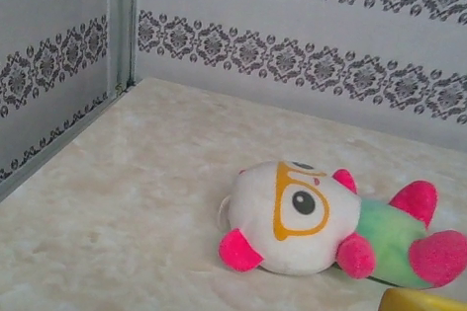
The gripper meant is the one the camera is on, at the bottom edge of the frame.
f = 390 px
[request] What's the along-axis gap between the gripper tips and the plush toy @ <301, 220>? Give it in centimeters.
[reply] 19.3 centimeters.
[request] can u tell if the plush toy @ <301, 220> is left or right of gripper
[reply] Right.
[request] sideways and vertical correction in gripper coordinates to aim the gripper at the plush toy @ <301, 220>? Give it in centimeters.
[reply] Right by 9.4 centimeters, down by 10.6 centimeters.
